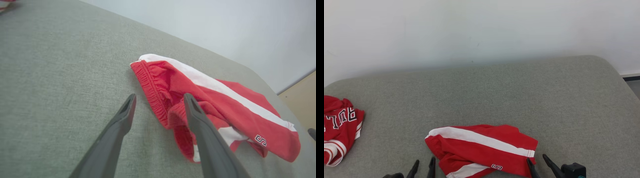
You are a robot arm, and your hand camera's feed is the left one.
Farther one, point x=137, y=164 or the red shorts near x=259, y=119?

The red shorts near x=259, y=119.

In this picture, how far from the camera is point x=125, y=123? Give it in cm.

Estimated at 8.4 cm.

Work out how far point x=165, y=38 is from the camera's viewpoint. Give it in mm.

It's 336 mm away.

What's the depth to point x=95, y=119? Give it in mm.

Somewhere near 135 mm.

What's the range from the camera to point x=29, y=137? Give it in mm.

Depth: 104 mm.

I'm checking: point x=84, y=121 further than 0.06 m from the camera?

Yes

